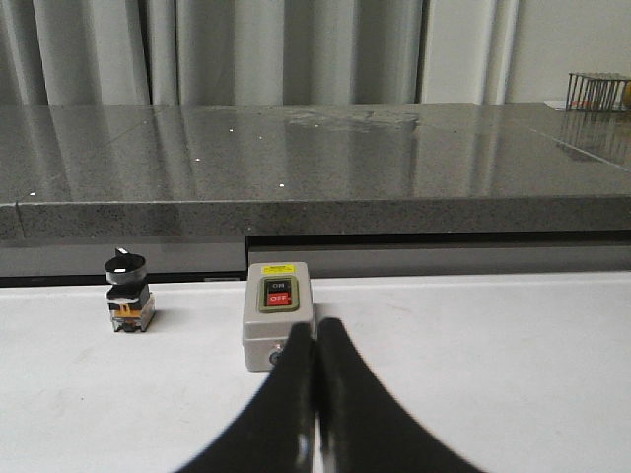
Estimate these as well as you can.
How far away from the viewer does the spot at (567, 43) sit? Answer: That's 109.6 cm.
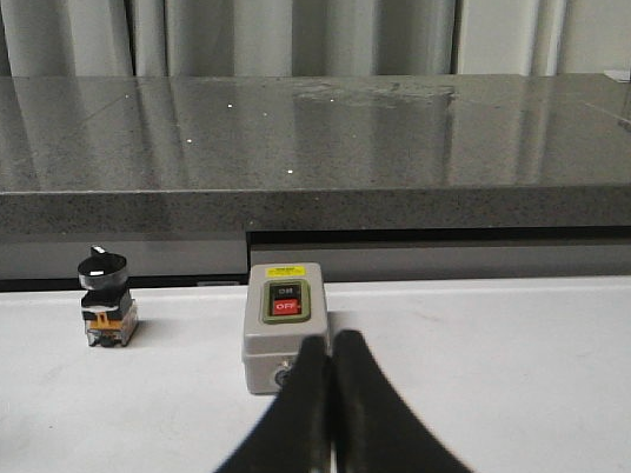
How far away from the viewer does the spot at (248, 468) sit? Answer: That's 7.0 cm.
